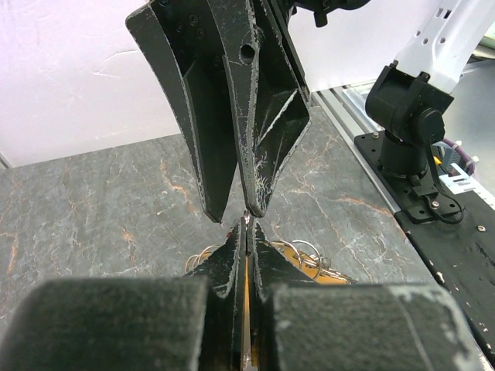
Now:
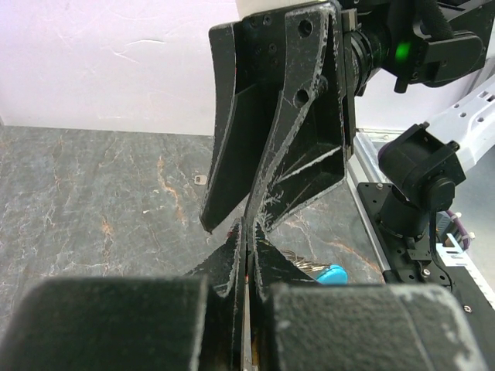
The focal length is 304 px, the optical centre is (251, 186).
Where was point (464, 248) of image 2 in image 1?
[470, 173]
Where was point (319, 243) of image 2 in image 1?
[327, 202]
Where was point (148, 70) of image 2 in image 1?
[129, 81]
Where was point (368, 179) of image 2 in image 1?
[364, 131]
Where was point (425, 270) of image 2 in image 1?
[434, 202]
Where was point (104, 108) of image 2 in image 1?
[98, 128]
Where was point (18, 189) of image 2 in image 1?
[40, 221]
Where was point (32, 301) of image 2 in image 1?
on the gripper
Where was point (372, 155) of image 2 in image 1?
[363, 107]
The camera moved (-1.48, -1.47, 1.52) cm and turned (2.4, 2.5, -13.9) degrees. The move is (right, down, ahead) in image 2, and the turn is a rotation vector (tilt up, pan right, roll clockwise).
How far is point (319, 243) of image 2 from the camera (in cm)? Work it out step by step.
Match in image 1: (327, 202)
Lens distortion: small
With the camera's turn undone = (327, 202) rotated by (-2.4, -2.5, 13.9) degrees = (306, 231)
Shift in x = 306 - 319 = -13 px
Pixels from centre = 306 - 251 = 55 px
Depth = (focal length * move right - pixels from centre * move ahead) / shift = (304 * (-1.48) - 55 * 1.52) / (-13) = (-449.92 - 83.6) / (-13) = -533.52 / (-13) = 41.0 cm
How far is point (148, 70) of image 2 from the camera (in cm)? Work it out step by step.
Match in image 1: (129, 81)
Lens distortion: small
With the camera's turn undone = (129, 81) rotated by (-2.4, -2.5, 13.9) degrees = (143, 66)
Shift in x = 143 - 148 = -5 px, too small to triangulate
Depth ≈ 59.1 cm
